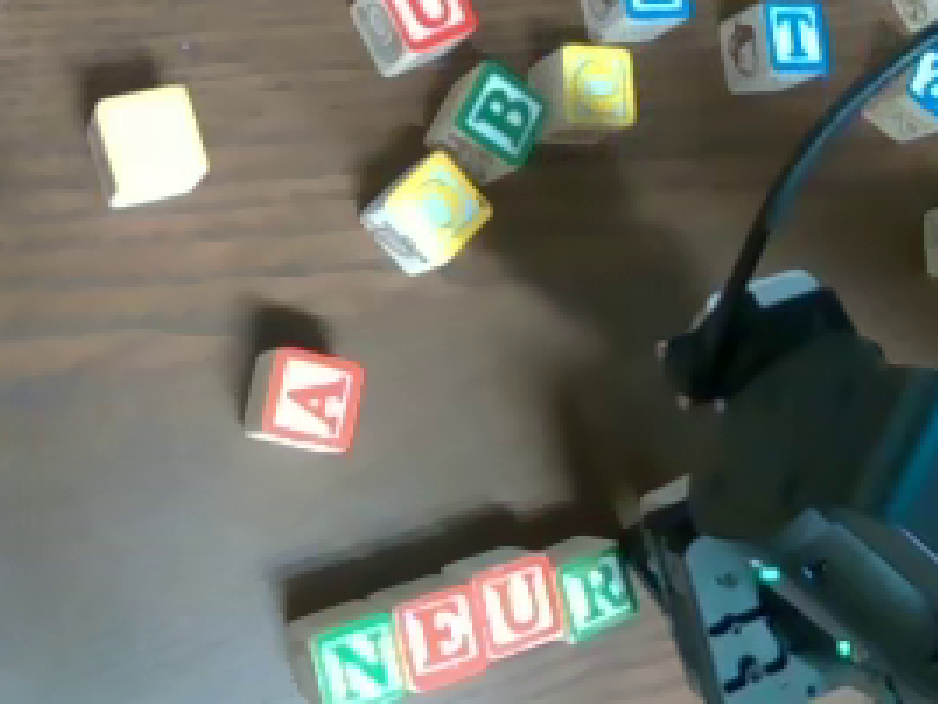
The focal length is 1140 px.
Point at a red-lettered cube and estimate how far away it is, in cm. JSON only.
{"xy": [302, 411], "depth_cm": 37.4}
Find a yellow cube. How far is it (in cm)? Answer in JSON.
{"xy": [425, 211], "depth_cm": 39.4}
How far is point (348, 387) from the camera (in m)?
0.379
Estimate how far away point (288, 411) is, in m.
0.372
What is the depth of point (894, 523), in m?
0.224
